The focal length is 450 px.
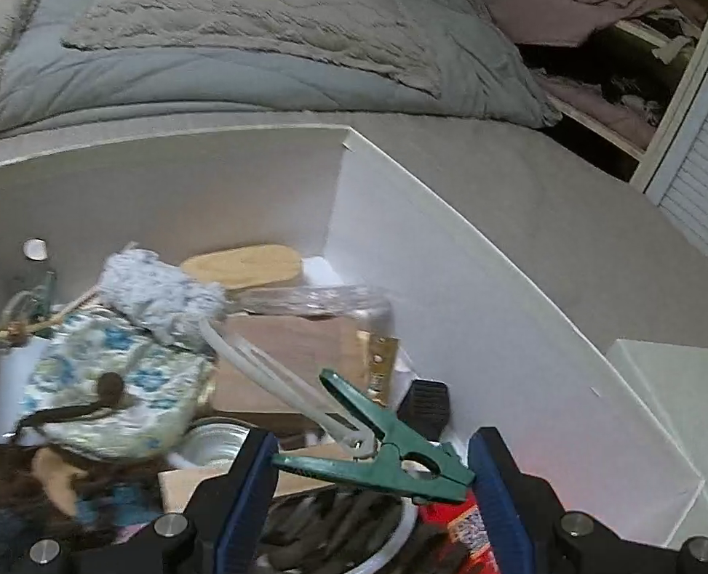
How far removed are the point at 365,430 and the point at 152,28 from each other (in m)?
0.709

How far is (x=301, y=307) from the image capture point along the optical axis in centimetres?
24.8

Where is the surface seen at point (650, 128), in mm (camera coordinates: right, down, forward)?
(698, -398, 849)

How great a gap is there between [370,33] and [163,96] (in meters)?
0.387

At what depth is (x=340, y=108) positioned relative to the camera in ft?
2.414

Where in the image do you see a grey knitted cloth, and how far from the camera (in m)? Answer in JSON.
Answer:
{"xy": [163, 293], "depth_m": 0.228}

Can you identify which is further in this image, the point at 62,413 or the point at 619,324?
the point at 619,324

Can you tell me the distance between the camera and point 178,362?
0.230 metres

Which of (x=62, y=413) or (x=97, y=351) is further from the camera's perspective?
(x=97, y=351)

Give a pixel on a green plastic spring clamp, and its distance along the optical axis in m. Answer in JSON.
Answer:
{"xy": [383, 451], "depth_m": 0.109}

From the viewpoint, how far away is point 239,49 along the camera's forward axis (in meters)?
0.633

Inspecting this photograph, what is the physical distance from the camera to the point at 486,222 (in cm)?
53.6

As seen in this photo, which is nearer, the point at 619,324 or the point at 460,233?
the point at 460,233

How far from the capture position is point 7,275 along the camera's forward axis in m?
0.238

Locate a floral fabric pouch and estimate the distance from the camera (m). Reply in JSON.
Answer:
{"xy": [119, 391], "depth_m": 0.180}

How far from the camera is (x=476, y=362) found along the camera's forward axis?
9.32 inches

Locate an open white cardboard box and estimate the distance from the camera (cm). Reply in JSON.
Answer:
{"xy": [508, 301], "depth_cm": 20.9}

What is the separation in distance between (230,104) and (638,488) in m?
0.698

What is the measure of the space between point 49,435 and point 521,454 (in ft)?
0.734

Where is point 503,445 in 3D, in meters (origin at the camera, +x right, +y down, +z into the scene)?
(0.037, 0.039, 0.101)

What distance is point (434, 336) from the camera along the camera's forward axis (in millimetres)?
266

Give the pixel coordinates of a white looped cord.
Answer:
(277,373)
